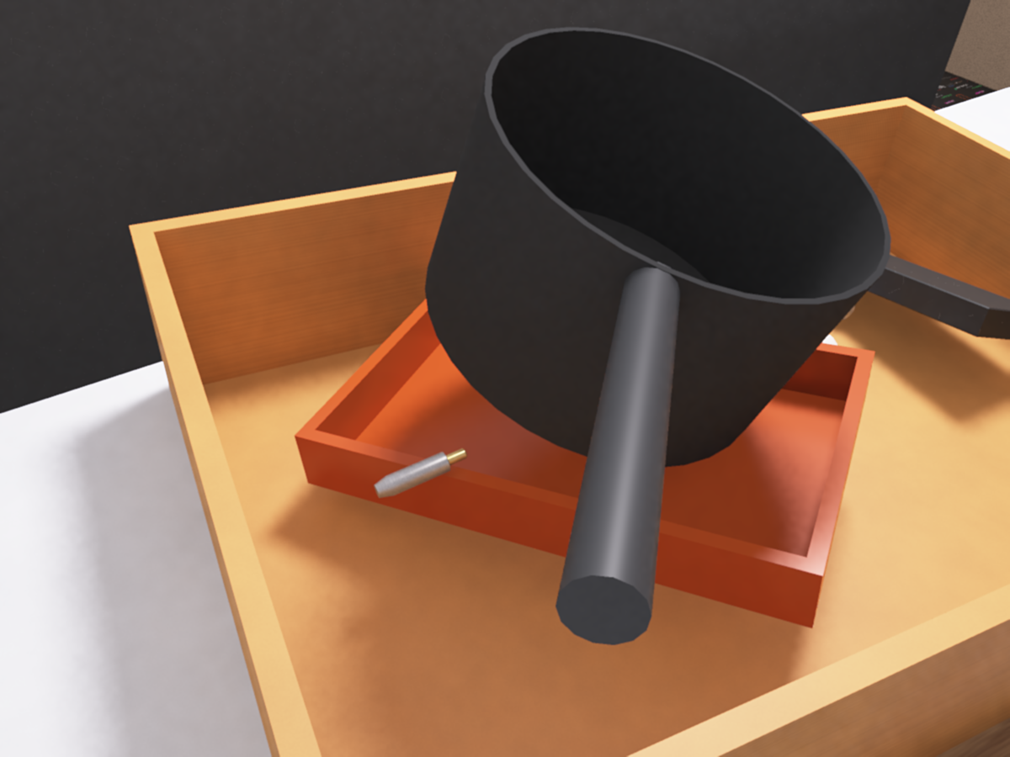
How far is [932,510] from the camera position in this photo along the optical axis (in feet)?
1.75

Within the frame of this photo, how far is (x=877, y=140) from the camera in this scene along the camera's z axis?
0.72m

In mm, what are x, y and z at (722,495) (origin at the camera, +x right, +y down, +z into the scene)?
(113, 61, 462)

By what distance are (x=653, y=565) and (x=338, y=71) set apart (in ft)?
2.32

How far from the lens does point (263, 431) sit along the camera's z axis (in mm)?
555

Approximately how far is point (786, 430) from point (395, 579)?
23.1cm

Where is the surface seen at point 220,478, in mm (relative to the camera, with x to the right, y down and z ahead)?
(-116, 41, 365)

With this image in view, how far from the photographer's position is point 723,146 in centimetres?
50.0

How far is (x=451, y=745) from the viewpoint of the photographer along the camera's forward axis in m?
0.40

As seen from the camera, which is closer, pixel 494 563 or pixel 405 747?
pixel 405 747

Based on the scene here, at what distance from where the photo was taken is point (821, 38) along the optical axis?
1192 mm

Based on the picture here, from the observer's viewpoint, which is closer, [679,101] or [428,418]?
[679,101]

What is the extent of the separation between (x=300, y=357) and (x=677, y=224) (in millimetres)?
265

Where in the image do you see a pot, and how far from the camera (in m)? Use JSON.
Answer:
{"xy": [562, 280], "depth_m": 0.359}

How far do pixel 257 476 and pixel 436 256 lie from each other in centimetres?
18.3

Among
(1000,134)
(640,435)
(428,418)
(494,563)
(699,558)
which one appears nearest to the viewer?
(640,435)

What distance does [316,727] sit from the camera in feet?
1.34

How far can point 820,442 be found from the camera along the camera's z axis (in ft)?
1.60
